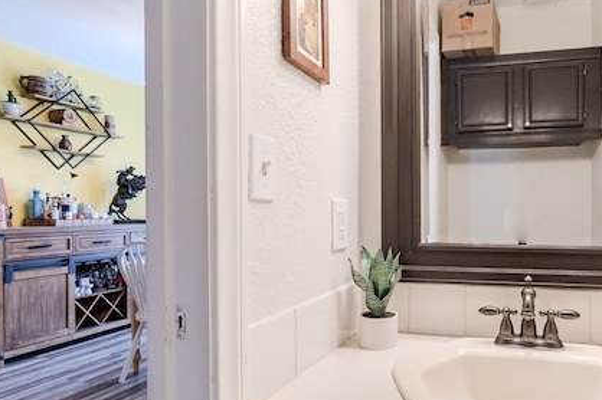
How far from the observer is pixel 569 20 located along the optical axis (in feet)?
3.76

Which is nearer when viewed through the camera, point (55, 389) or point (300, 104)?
point (300, 104)

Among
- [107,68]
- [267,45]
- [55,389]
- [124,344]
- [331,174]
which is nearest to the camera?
[267,45]

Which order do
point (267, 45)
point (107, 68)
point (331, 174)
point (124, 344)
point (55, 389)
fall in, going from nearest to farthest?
point (267, 45)
point (331, 174)
point (55, 389)
point (124, 344)
point (107, 68)

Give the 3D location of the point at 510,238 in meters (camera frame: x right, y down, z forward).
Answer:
(0.53, 0.10, 1.14)

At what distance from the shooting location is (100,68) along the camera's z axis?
481cm

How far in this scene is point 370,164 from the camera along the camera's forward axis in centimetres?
128

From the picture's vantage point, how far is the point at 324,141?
3.48 ft

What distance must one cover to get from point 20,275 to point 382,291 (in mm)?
3220

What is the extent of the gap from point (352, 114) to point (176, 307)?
0.73 meters

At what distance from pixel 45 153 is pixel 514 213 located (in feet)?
13.6

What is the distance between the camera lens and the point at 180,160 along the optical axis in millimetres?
686

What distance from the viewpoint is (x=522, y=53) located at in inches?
46.6

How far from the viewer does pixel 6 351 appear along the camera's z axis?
342 cm

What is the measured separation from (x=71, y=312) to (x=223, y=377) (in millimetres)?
3648

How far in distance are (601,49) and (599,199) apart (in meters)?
0.37

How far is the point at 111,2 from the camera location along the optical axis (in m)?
3.38

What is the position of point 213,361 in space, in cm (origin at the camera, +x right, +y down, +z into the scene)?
(-12, 22, 66)

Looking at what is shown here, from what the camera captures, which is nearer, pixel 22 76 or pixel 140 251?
pixel 140 251

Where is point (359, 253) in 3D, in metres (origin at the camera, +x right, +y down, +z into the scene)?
(0.16, 0.14, 1.24)

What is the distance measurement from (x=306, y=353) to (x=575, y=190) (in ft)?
2.51

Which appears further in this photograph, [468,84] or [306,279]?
[468,84]

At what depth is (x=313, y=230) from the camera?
3.23ft
